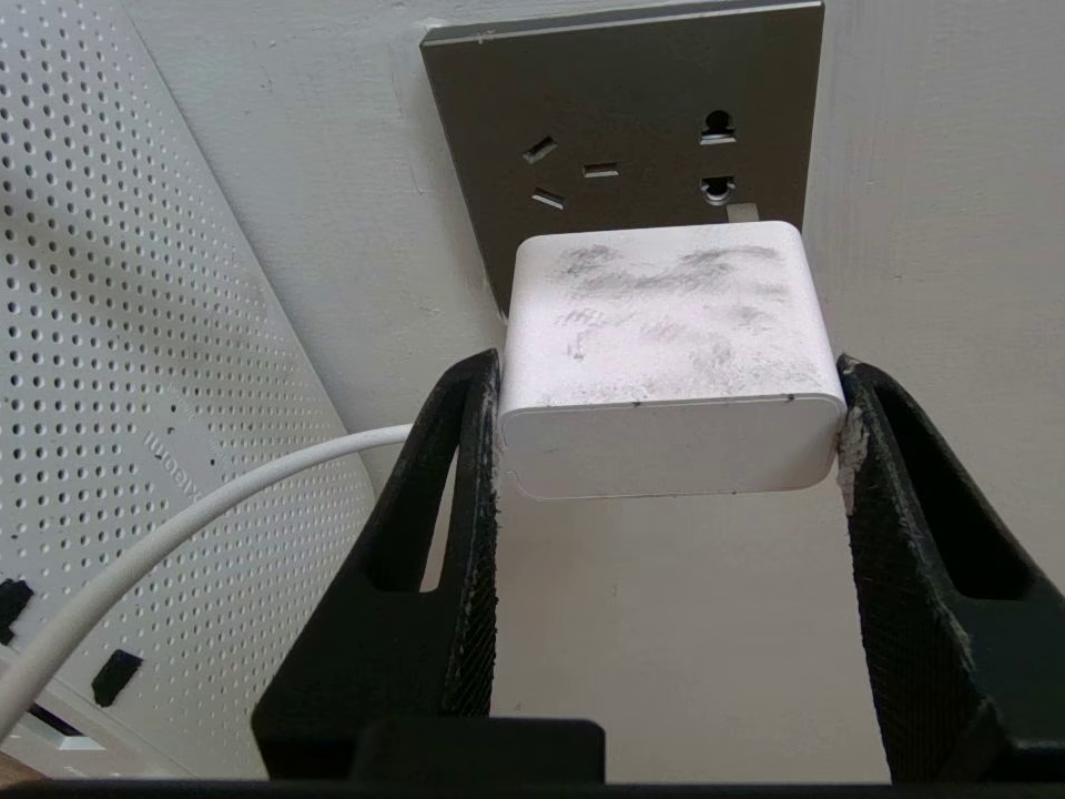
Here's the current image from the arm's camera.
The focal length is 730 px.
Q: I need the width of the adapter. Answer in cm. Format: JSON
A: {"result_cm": 5.4}
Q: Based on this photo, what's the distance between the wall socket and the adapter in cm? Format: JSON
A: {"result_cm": 7.5}
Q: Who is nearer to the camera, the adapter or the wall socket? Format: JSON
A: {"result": "adapter"}
